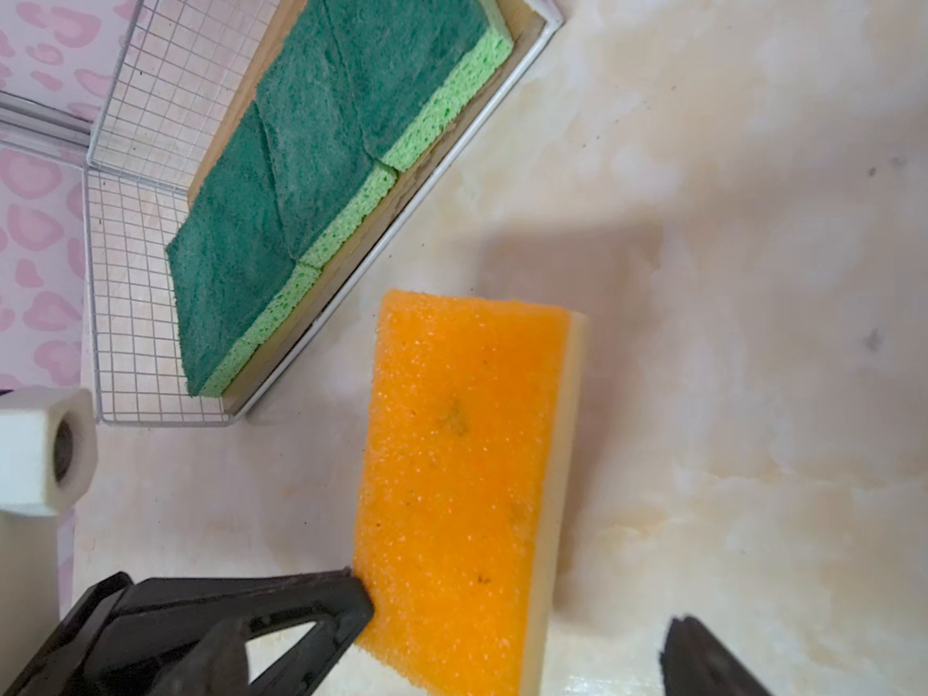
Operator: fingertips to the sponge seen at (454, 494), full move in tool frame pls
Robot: right 0.2 centimeters; down 2.5 centimeters; forward 6.6 centimeters
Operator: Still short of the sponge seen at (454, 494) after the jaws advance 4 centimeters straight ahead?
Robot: yes
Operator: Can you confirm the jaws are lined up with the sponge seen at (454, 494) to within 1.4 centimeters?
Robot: no
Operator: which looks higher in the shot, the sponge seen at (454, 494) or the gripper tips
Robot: the sponge seen at (454, 494)
